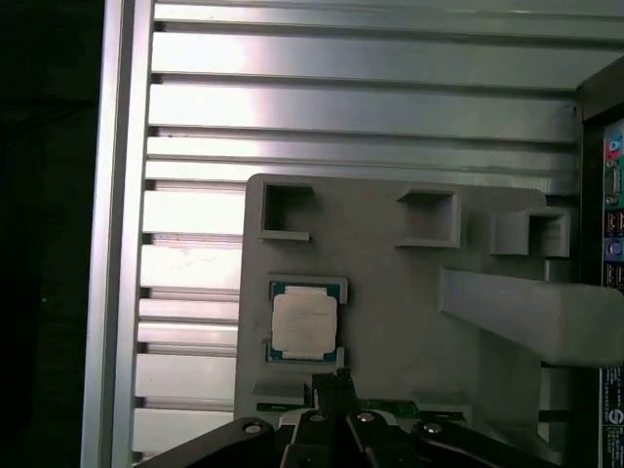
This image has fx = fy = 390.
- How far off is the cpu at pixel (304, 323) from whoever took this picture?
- 10.3 inches from the camera.
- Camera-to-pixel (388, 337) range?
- Depth: 10.8 inches.
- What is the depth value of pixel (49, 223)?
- The depth is 44.4 inches.
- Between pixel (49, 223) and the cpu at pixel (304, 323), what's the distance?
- About 45.7 inches, straight-line.
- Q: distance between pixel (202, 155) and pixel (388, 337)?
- approx 7.5 inches
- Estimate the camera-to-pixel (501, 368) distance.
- Somewhere near 10.8 inches.
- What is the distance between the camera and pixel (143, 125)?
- About 11.3 inches from the camera.
